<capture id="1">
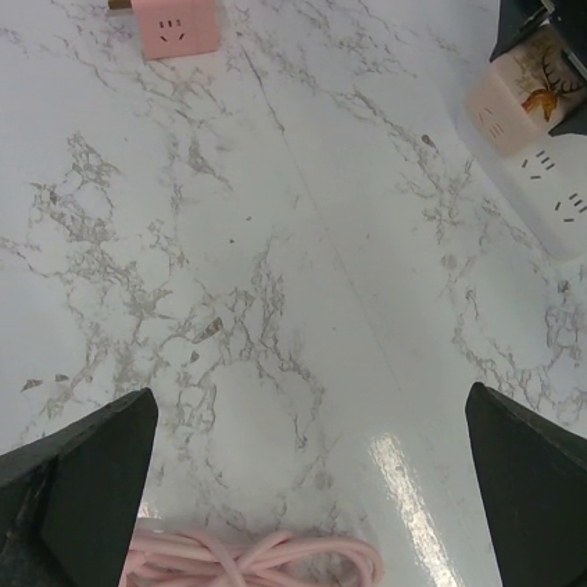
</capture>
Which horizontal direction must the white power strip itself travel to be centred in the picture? left
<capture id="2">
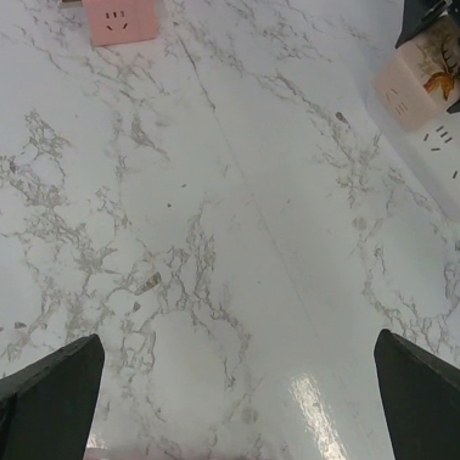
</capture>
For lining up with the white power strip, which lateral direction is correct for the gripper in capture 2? right
